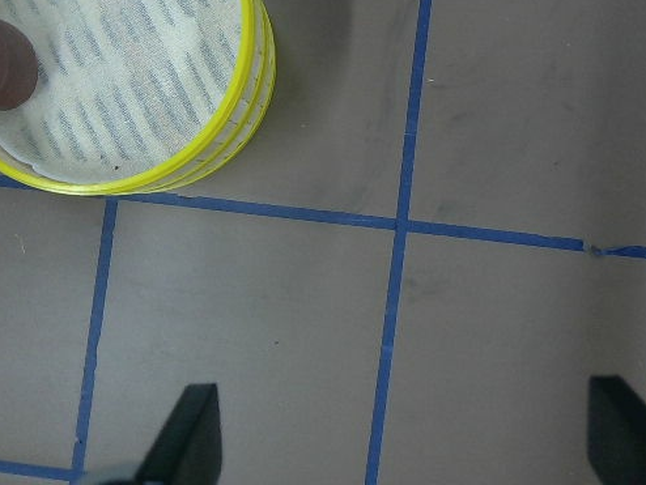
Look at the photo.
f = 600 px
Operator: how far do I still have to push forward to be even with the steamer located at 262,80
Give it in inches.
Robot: ~12.1 in
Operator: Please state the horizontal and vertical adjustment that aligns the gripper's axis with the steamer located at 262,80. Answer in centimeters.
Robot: 8.3 cm to the left, then 9.9 cm up
